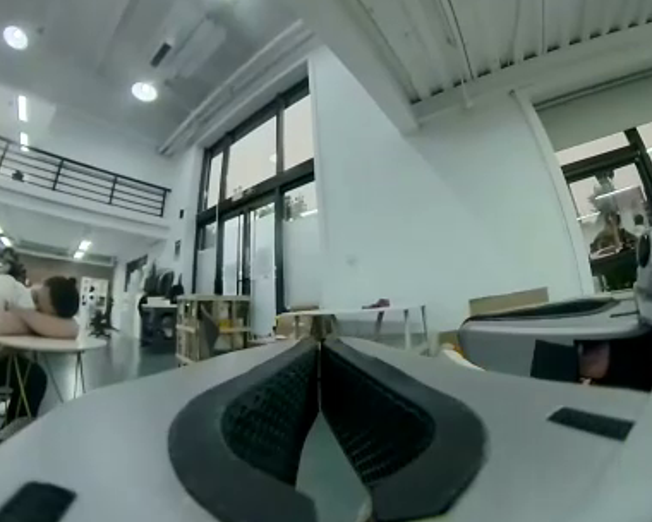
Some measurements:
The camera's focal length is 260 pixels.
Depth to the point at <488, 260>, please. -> 74.4 in
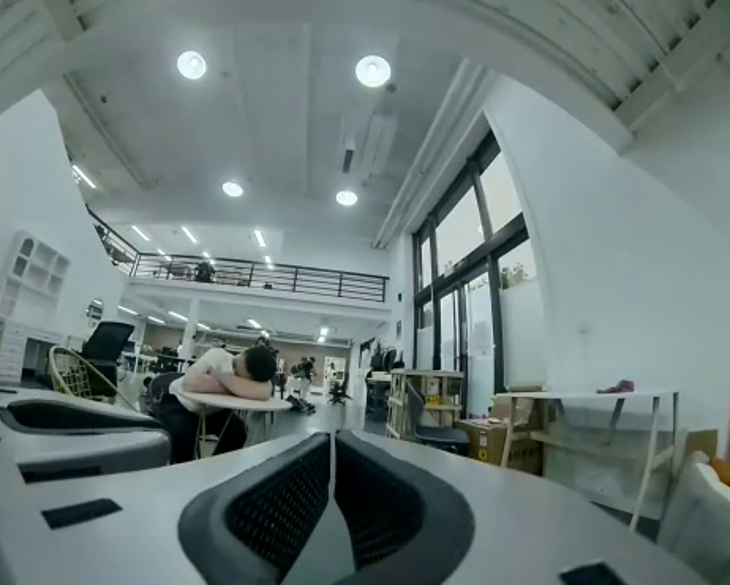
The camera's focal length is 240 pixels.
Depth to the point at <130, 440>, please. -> 2.7 in
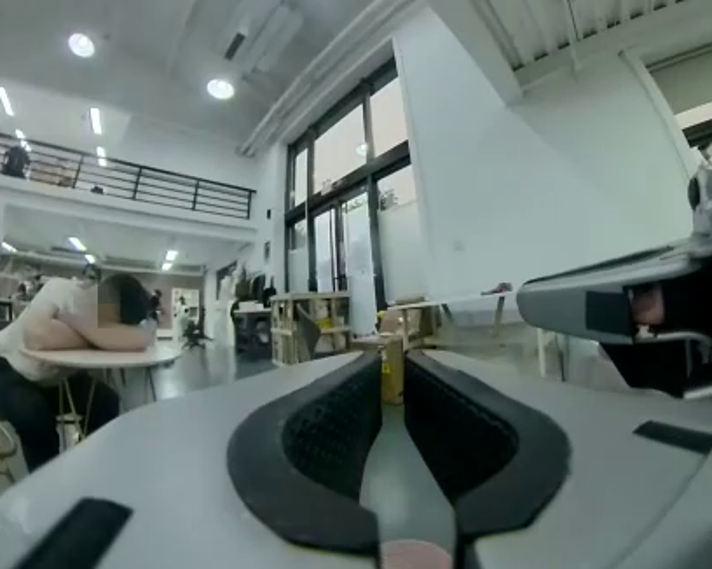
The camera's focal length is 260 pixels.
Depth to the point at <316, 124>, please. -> 176.2 in
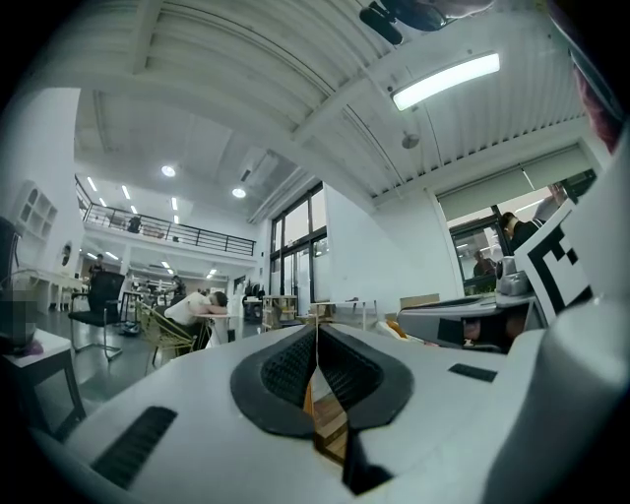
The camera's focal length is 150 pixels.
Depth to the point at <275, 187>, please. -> 214.5 in
